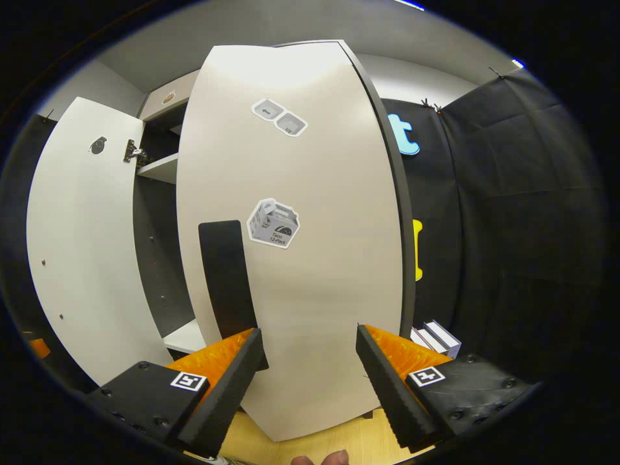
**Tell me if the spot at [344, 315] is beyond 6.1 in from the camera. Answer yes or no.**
Yes.

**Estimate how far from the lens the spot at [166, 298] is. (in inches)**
Its depth is about 15.2 in.

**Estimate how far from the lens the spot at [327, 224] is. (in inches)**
It's 9.4 in away.

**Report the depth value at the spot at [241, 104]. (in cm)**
Around 22.8 cm.

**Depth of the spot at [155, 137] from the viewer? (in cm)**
The camera is 35.0 cm from the spot at [155, 137].

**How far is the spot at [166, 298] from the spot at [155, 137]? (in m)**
0.454 m

